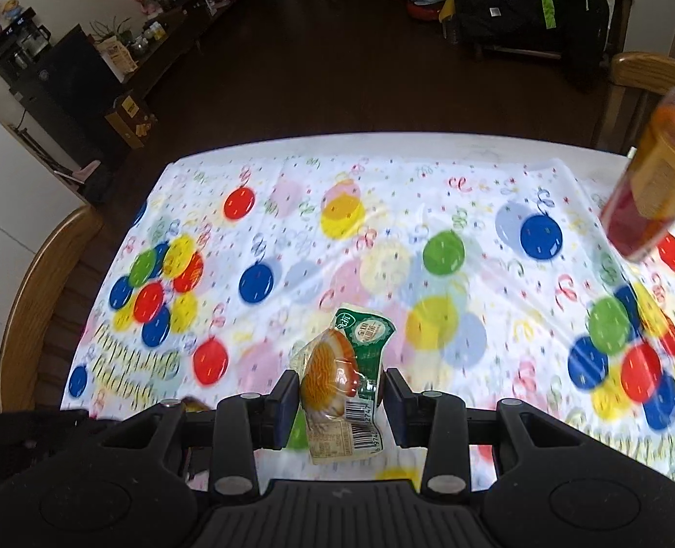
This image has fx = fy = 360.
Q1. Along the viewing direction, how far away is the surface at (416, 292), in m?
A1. roughly 0.306 metres

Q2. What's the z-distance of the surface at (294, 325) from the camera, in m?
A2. roughly 0.320 metres

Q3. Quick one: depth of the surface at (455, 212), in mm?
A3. roughly 330 millimetres

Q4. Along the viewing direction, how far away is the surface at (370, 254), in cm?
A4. roughly 33.3 centimetres

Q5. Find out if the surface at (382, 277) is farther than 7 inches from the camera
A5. yes

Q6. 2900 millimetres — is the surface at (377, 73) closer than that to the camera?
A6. yes

